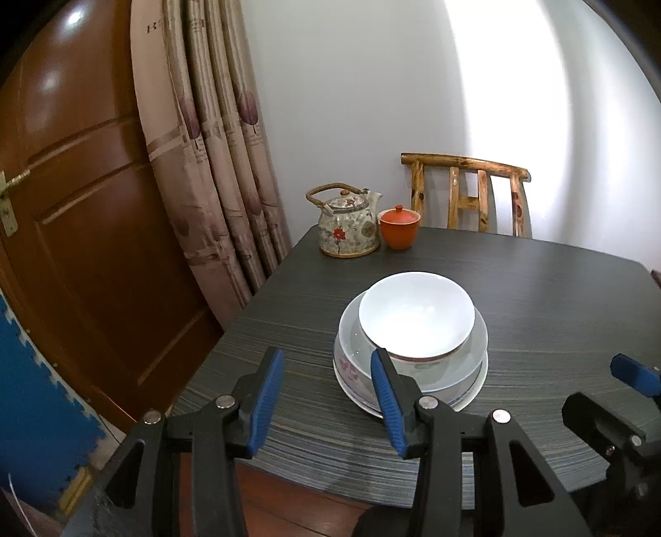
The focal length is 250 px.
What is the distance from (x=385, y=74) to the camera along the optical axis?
53.4 centimetres

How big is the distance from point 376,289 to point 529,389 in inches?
9.17

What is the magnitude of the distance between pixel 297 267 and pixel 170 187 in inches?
19.91

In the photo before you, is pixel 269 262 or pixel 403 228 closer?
pixel 403 228

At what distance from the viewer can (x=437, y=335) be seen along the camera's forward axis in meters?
0.197

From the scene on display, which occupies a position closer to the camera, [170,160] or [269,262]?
[170,160]

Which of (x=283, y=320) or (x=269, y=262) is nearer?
(x=283, y=320)

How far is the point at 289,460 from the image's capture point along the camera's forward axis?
0.207m

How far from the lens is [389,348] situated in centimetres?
19.5

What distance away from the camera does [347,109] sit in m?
0.646

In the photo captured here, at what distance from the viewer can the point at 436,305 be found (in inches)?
8.82

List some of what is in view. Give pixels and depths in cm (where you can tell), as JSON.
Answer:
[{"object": "larger pale bowl", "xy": [475, 347], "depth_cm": 20.3}, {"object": "white bowl", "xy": [415, 316], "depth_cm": 22.1}, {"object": "orange lidded cup", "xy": [399, 227], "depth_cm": 46.3}, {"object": "brown door", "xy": [83, 207]}, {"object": "floral teapot", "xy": [349, 227], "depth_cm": 47.3}, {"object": "curtain", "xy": [215, 165], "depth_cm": 65.5}]

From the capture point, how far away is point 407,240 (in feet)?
1.595

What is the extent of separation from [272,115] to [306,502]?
100.5cm

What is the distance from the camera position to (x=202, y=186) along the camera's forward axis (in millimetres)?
636

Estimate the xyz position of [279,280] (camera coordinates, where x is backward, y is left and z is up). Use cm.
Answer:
(-46.9, 8.4, 0.8)

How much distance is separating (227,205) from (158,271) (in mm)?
317

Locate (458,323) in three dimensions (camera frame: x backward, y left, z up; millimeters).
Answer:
(-199, -117, -34)
